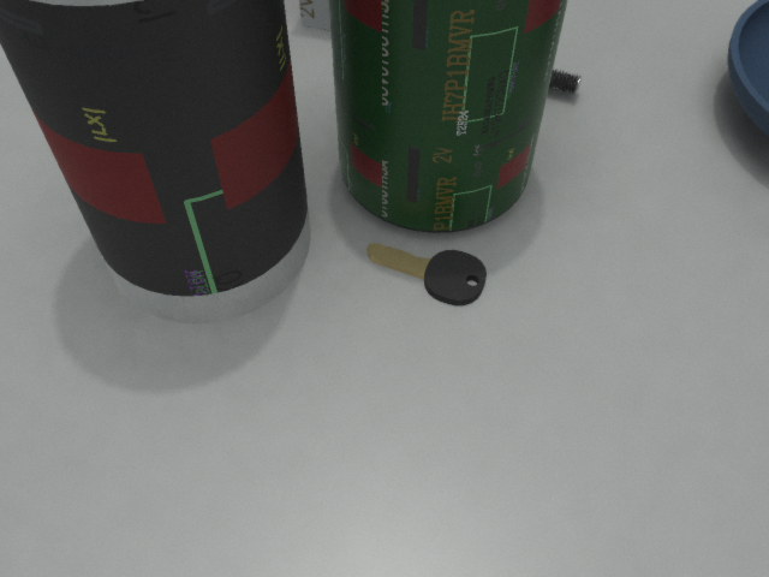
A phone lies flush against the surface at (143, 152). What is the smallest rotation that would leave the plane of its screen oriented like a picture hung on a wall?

~0 deg

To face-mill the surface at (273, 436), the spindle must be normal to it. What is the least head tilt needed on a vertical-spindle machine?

~0 deg

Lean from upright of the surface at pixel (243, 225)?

~0 deg

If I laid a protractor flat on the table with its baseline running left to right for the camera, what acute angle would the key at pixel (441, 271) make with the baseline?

~23 deg

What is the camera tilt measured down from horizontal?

~55 deg

